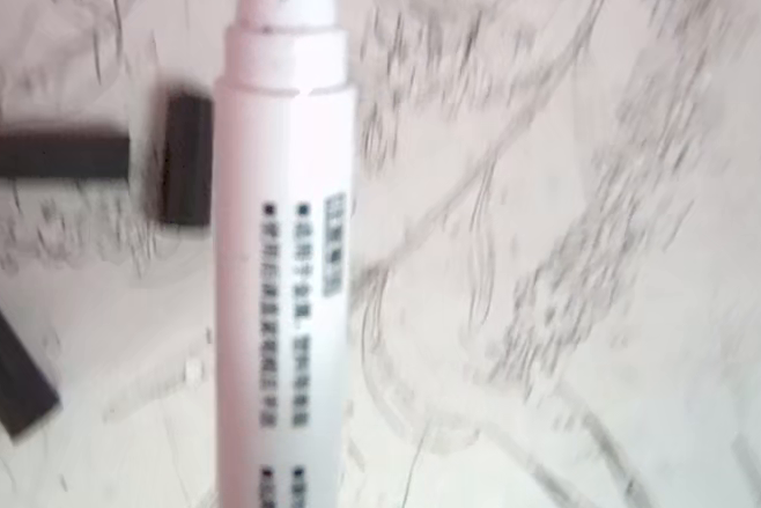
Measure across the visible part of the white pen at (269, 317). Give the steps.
Physical span ≈ 1.3 cm
Edge pixels: (216, 317), (346, 318)
Span in the image = √((346 - 216)² + (318 - 317)²) = 130 px
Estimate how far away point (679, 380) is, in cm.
23.8
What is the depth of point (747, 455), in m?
0.240
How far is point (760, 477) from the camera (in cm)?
24.0
